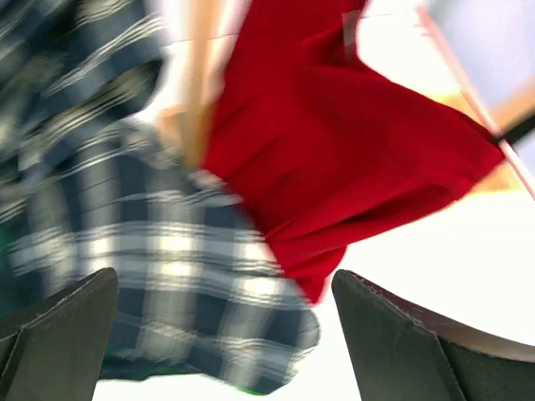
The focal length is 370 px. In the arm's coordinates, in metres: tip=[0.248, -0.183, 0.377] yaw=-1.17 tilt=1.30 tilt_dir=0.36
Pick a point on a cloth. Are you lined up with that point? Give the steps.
Cloth: at (207, 280)
Where the gripper would land if lowered straight down: (192, 345)
Error right in the picture ≈ 0.008 m
Error up in the picture ≈ 0.054 m
Picture right, in the arm's axes = (cos(yaw), sin(yaw)) = (cos(-1.17), sin(-1.17)) = (0.390, -0.921)
Picture up, in the arm's axes = (-sin(yaw), cos(yaw)) = (0.921, 0.390)
Move = error right × picture right + error up × picture up = 0.008 × (0.390, -0.921) + 0.054 × (0.921, 0.390) = (0.053, 0.014) m
Target = tip + move = (0.248, -0.183) + (0.053, 0.014) = (0.301, -0.169) m
Distance to move = √(0.053² + 0.014²) = 0.055 m
Lined up (within 0.02 m)? 0.055 ≥ 0.02, so no
